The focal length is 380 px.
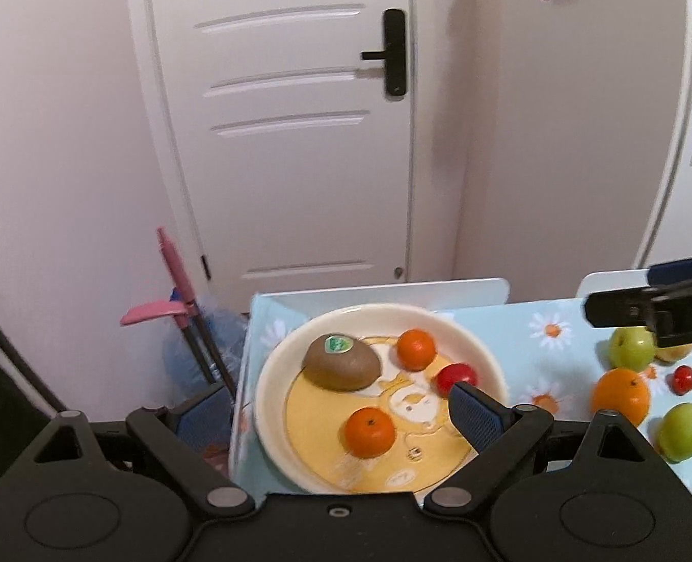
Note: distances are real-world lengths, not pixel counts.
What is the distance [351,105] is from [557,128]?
0.632 meters

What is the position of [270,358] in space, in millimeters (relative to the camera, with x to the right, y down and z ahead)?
(-64, 66, 317)

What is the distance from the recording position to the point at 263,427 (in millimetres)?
262

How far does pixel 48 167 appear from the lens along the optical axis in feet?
1.849

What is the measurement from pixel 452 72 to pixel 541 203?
0.538 metres

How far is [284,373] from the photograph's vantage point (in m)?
0.321

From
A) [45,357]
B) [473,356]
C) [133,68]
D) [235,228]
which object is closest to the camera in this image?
[473,356]

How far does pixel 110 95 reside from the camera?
0.777m

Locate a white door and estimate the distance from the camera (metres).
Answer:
[293,117], 1.088 metres

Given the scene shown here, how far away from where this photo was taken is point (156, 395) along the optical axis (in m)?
0.991

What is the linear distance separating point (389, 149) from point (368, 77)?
0.813 feet

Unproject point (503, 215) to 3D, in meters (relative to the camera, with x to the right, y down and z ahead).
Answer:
(0.441, -0.186, 0.993)

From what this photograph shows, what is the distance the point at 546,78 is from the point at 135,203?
109.8 centimetres

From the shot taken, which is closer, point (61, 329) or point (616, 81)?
point (616, 81)

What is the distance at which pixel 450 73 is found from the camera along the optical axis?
1.021 metres

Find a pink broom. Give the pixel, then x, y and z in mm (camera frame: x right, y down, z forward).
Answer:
(176, 274), at (-221, -10, 462)

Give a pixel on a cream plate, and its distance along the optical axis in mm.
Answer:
(272,371), 310 mm

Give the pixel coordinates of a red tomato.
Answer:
[454, 375]

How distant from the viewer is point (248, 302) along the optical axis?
1.516m

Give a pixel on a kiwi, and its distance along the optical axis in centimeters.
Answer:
(341, 363), 30.7 centimeters

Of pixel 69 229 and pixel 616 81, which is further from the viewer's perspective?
pixel 69 229

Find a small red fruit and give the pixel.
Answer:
(683, 379)

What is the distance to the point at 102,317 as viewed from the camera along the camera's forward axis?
764 millimetres
